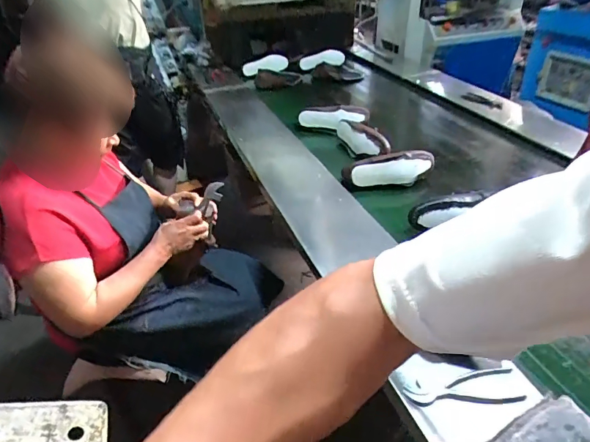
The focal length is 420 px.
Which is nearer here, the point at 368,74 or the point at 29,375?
the point at 29,375

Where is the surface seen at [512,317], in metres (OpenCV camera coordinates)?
(0.126, 0.056, 0.240)

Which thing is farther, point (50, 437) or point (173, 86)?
point (173, 86)

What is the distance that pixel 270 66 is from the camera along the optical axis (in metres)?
2.213

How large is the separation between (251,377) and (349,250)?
0.844 m

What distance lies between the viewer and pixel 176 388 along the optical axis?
116.0 centimetres

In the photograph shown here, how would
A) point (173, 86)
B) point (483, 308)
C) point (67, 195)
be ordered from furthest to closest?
point (173, 86), point (67, 195), point (483, 308)

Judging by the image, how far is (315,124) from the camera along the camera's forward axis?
1.639 metres

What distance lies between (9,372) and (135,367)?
0.998 ft

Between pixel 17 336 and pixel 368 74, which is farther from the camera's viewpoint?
pixel 368 74

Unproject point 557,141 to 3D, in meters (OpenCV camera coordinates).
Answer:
(0.955, -0.289, 1.513)

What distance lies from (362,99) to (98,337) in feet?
5.576

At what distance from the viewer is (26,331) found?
41.16 inches

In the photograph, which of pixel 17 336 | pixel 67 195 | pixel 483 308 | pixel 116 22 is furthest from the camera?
pixel 116 22

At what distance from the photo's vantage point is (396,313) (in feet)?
0.859

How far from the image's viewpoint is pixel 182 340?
3.537ft

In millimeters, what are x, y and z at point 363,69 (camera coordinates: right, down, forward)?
(390, -865, 2376)

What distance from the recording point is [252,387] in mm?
240

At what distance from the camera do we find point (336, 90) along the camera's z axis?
215.2 cm

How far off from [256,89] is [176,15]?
2.271 feet

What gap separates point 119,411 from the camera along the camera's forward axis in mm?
1171

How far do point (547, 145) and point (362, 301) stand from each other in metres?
1.572

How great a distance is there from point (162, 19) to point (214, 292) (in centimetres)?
195.4
